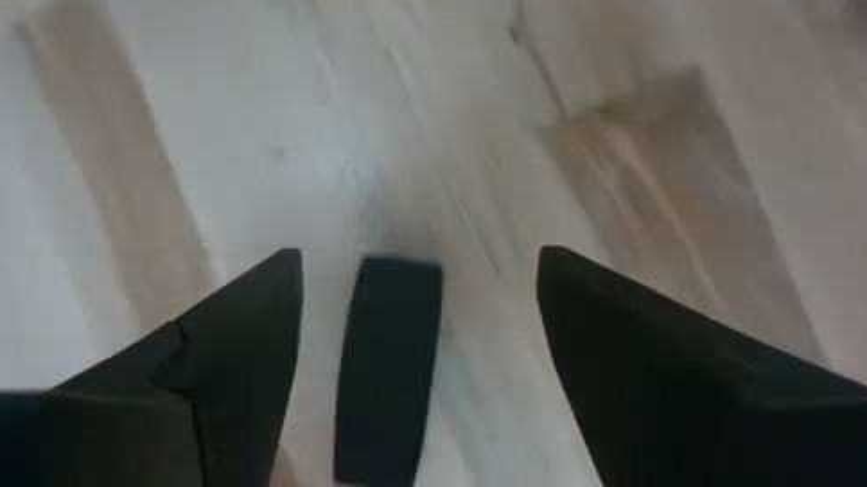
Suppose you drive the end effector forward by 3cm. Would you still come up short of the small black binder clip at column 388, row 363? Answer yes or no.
no

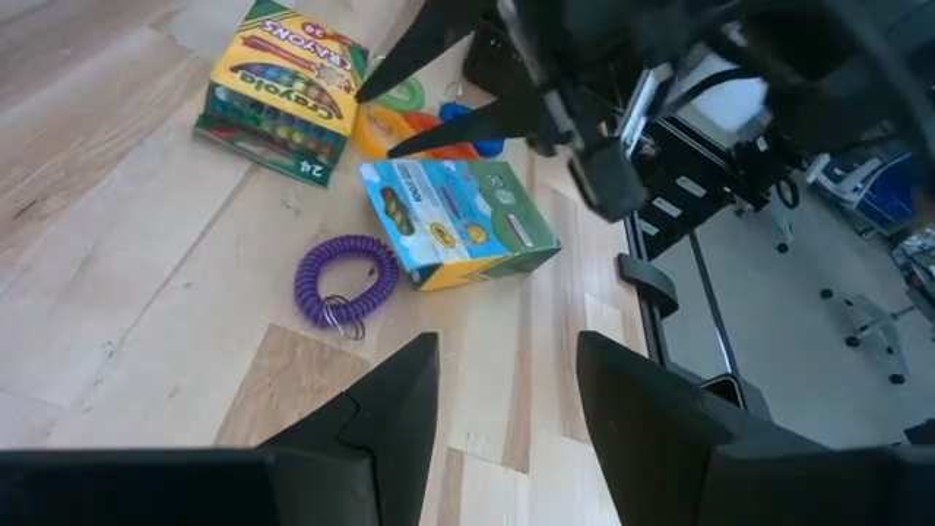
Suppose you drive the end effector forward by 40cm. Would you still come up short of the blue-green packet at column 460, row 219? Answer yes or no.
no

